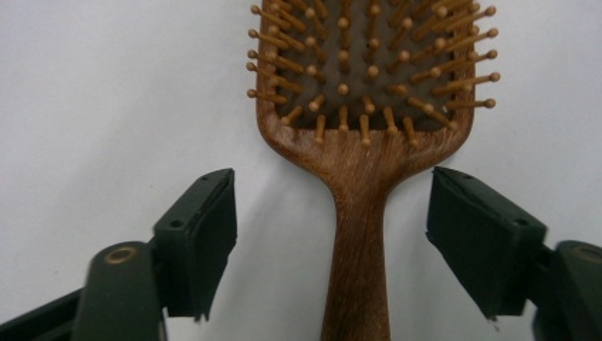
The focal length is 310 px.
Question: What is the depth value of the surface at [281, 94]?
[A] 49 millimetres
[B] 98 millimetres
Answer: B

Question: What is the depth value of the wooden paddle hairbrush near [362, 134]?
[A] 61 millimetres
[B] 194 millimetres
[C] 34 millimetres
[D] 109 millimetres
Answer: D

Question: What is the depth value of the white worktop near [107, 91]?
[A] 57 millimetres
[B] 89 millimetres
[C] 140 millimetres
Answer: C

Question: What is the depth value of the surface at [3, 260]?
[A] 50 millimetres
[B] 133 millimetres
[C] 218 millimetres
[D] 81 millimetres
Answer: B

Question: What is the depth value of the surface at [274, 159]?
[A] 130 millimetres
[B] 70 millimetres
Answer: A

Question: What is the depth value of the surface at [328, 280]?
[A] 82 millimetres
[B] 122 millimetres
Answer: B

